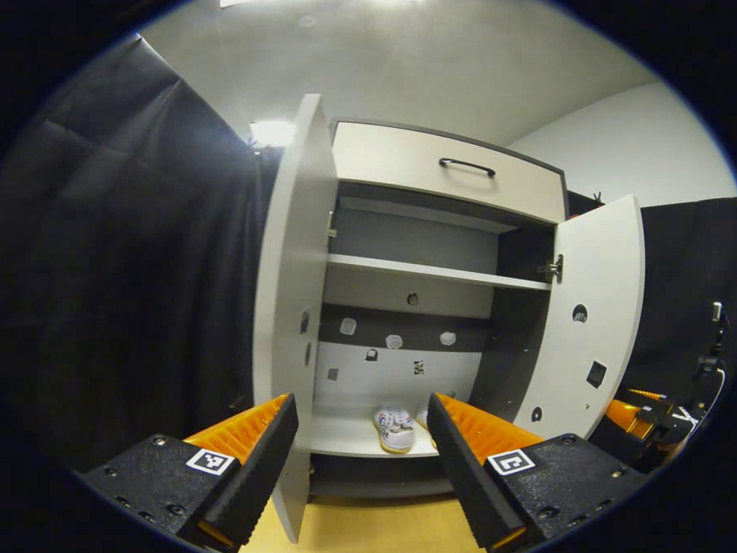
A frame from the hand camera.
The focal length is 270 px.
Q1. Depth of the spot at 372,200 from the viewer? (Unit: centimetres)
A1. Somewhere near 58.1 centimetres.

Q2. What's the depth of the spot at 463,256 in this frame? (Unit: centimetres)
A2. 74.2 centimetres or so.

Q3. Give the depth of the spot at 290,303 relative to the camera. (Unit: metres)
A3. That's 0.218 metres.

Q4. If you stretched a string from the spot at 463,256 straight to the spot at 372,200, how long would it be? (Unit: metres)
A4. Best guess: 0.343 metres.

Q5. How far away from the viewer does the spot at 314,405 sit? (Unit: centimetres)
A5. I'd estimate 64.9 centimetres.

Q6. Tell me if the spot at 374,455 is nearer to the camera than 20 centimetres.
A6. No.

